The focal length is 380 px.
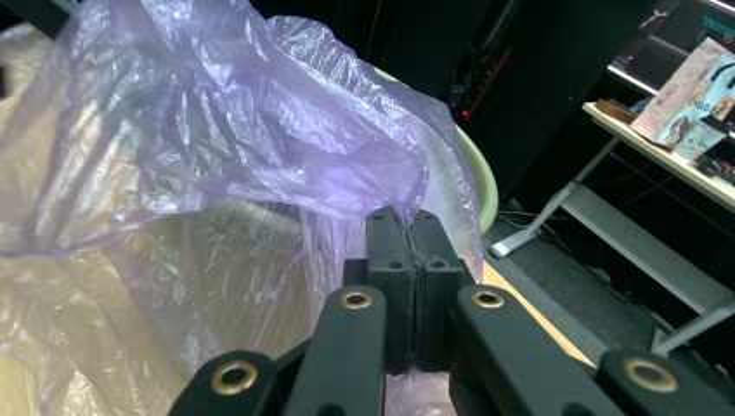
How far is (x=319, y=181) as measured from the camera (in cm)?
13.1

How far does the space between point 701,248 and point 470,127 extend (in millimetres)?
1165

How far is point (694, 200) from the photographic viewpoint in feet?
5.23

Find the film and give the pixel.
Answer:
(215, 130)

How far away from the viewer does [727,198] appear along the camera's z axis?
115.6 cm

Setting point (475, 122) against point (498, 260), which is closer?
point (498, 260)

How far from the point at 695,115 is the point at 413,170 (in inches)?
59.01

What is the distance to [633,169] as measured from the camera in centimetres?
170.1

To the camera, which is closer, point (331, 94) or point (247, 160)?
point (247, 160)

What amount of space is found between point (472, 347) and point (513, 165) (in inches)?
70.68

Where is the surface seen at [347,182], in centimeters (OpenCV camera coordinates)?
(-0.7, -0.9, 13.0)

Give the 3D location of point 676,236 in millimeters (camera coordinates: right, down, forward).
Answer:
(1390, 128, 1675)

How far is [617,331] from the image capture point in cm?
165.4

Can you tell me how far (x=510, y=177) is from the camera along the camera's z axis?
1.73m

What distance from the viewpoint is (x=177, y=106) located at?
0.16m

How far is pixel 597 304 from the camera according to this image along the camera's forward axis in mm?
1747

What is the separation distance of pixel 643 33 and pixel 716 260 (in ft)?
3.32
